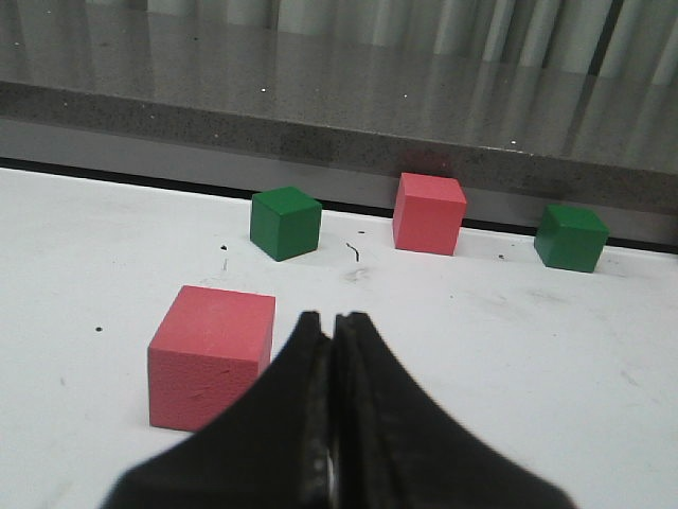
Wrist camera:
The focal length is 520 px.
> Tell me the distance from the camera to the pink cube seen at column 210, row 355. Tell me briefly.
Roughly 270mm.
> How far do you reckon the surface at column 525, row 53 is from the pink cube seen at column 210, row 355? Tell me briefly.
About 1038mm apart.
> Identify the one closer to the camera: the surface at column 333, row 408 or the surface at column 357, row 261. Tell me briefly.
the surface at column 333, row 408
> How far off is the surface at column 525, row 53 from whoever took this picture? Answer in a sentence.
The depth is 1095mm.
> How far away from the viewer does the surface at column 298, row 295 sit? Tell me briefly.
About 434mm.
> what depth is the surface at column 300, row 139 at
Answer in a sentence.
It's 551mm away.
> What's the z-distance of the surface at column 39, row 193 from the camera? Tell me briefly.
About 531mm.
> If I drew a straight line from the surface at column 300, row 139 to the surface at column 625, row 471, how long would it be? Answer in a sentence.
I get 400mm.
